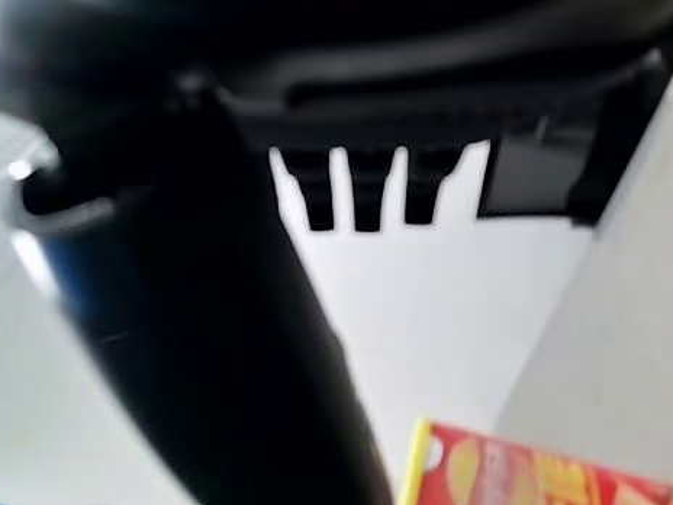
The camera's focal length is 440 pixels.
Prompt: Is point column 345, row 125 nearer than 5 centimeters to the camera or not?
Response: Nope

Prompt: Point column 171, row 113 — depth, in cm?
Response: About 5.4 centimeters.

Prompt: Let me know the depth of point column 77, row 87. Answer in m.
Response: Estimated at 0.053 meters.

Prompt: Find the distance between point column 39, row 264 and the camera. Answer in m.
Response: It's about 0.051 meters away.

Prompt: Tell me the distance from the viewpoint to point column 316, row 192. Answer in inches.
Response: Depth: 6.4 inches.

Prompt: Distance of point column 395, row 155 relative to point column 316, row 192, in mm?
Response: approx 34 millimeters

